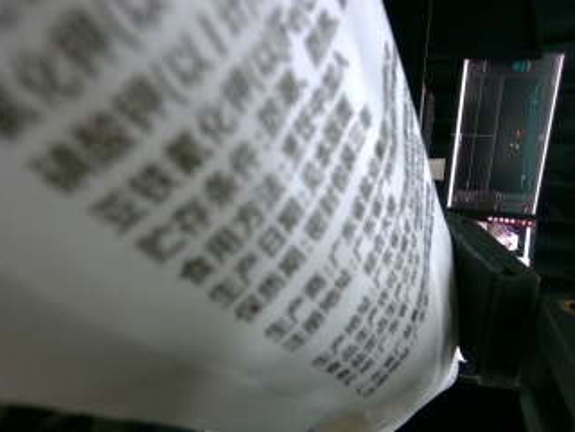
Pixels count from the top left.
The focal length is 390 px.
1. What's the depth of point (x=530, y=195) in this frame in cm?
166 cm
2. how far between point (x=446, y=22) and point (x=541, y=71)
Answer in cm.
44 cm
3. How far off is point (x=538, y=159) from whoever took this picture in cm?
162 cm
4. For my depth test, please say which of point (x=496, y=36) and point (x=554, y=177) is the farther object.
point (x=554, y=177)
